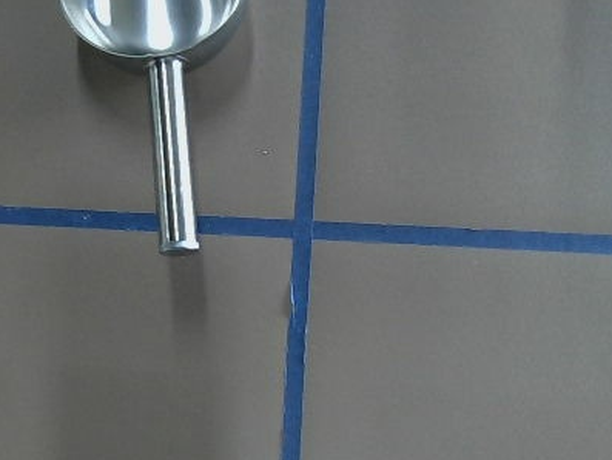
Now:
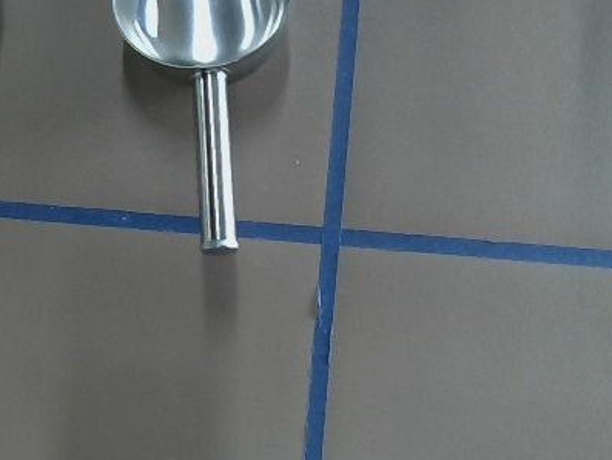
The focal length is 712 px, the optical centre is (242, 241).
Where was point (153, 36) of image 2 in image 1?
[105, 24]
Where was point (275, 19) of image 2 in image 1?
[233, 0]
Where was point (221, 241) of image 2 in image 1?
[180, 242]
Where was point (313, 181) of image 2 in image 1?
[282, 171]
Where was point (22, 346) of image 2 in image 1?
out of view
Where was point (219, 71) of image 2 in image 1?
[174, 59]
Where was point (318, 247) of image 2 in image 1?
[289, 242]
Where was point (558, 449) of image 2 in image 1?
[547, 446]
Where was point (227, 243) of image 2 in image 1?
[186, 244]
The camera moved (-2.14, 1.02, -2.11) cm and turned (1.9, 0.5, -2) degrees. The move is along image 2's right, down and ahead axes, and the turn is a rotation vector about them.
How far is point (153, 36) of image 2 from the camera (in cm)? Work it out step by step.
In image 1: (105, 24)
Lens distortion: small
Corrected for the turn = (105, 24) rotated by (-1.9, -0.5, 2) degrees = (107, 45)
Disparity in x = 107 - 153 = -46 px
Pixels from centre = 107 - 242 = -135 px
Depth = (focal length × move right - pixels from centre × move ahead) / disparity = (712 × (-2.14) - (-135) × (-2.11)) / (-46) = (-1523.68 - 284.85) / (-46) = -1808.53 / (-46) = 39.3 cm
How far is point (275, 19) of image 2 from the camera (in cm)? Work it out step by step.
In image 1: (233, 0)
Lens distortion: small
Corrected for the turn = (233, 0) rotated by (-1.9, -0.5, 2) degrees = (235, 26)
Disparity in x = 235 - 275 = -40 px
Pixels from centre = 235 - 242 = -7 px
Depth = (focal length × move right - pixels from centre × move ahead) / disparity = (712 × (-2.14) - (-7) × (-2.11)) / (-40) = (-1523.68 - 14.77) / (-40) = -1538.45 / (-40) = 38.5 cm
